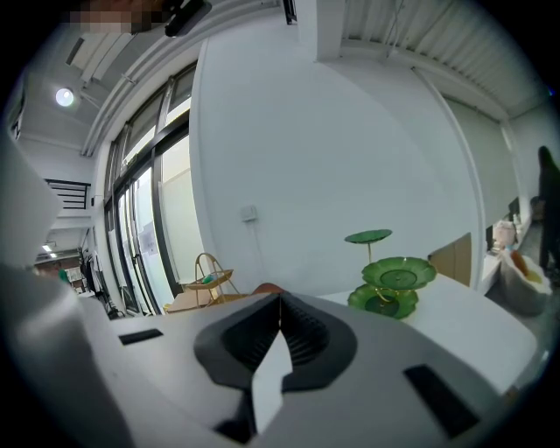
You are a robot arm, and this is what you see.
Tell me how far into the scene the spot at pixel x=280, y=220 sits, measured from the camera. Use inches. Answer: 28.8
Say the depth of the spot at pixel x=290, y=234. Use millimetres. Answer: 727
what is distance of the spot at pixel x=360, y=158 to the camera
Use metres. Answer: 0.648
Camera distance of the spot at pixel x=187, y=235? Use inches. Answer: 47.9
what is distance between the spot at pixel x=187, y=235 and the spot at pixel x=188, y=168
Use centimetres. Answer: 73.3
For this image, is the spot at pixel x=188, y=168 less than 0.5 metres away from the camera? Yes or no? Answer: no
